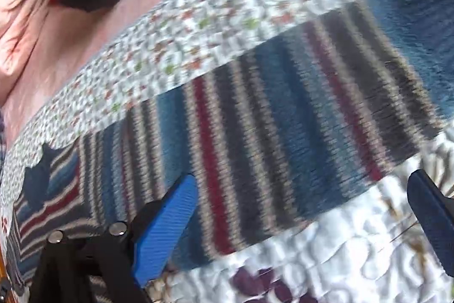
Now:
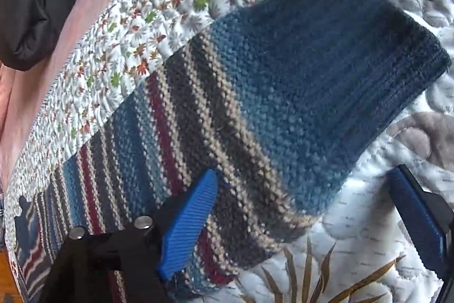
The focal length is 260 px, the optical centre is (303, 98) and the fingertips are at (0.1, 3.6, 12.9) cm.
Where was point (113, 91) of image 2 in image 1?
[246, 33]
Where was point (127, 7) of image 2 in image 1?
out of view
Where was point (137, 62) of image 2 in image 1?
[279, 13]
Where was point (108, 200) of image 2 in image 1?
[240, 124]
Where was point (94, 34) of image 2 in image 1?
out of view
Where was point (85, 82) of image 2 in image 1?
[195, 24]
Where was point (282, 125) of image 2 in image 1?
[429, 64]
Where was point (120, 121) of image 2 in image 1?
[265, 55]
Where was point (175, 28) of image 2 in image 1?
out of view
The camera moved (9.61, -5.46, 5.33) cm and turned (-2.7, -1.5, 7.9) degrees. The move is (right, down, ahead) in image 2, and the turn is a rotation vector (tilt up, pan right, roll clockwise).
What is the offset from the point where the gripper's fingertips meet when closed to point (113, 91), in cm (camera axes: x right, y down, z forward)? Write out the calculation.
Match in image 1: (246, 33)
Lens distortion: too large to triangulate
Depth ≈ 16.1 cm
Right of the camera ≈ -14.7 cm
Down from the camera ≈ -0.5 cm
Offset = (right, down, depth) - fingertips = (-14.7, -0.5, 16.1) - (0.1, 3.6, 12.9) = (-14.8, -4.1, 3.2) cm
If I closed now, would that point be between the fingertips? no
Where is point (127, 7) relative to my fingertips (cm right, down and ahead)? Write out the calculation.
Match in image 1: out of view, so can't triangulate
Depth ≈ 18.7 cm
Right of the camera ≈ -16.1 cm
Down from the camera ≈ -8.2 cm
Offset = (right, down, depth) - fingertips = (-16.1, -8.2, 18.7) - (0.1, 3.6, 12.9) = (-16.2, -11.8, 5.8) cm
If I closed now, would that point be between the fingertips? no
